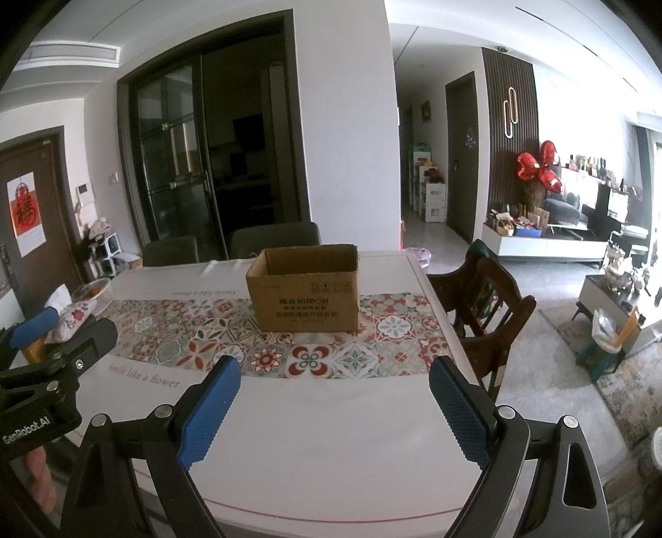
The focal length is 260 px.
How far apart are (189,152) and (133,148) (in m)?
0.600

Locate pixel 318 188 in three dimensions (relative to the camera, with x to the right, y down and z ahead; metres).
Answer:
(-0.078, -0.511, 1.600)

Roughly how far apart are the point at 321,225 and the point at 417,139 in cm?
360.2

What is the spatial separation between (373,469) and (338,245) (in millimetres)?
482

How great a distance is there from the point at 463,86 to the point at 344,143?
2218 millimetres

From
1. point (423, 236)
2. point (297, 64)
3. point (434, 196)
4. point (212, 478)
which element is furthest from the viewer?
point (434, 196)

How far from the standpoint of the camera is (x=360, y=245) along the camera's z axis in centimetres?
176.0

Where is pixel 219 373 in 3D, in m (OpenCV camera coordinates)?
(-0.046, 0.042, 0.092)

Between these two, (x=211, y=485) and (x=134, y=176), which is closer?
(x=211, y=485)

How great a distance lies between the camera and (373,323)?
1.909ft

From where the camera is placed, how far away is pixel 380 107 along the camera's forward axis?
1.349 meters

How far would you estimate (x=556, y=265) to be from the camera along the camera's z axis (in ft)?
7.103

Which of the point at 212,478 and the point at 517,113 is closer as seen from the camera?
the point at 212,478

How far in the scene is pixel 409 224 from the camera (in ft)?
11.935

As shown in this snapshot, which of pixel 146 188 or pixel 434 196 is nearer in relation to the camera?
pixel 146 188

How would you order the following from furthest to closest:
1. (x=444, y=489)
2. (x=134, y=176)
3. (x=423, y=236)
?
(x=423, y=236)
(x=134, y=176)
(x=444, y=489)

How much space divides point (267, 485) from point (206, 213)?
193.5cm

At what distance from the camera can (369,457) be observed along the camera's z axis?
0.297 meters

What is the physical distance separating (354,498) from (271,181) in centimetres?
188.2

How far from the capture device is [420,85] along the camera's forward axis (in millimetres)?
3319

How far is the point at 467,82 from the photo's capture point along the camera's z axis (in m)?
2.108

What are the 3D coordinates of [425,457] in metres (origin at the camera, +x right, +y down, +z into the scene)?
(0.136, 0.268, 0.282)

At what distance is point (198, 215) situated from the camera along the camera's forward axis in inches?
72.15
